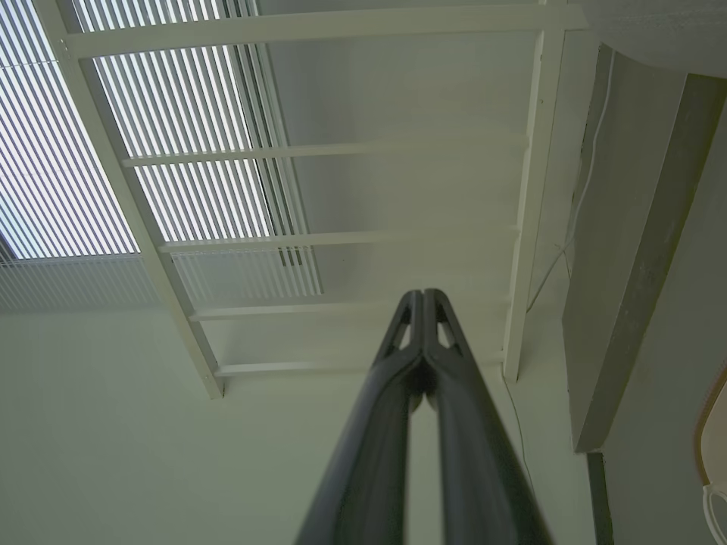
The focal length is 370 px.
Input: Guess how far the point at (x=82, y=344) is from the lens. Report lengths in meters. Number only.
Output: 1.20
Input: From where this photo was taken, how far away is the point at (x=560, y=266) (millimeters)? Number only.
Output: 1010
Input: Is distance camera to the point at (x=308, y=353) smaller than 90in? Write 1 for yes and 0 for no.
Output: 1
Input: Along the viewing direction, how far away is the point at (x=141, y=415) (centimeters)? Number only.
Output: 111
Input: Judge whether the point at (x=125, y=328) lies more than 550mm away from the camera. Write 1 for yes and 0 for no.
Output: 1
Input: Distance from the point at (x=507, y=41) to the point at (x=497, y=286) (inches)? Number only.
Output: 25
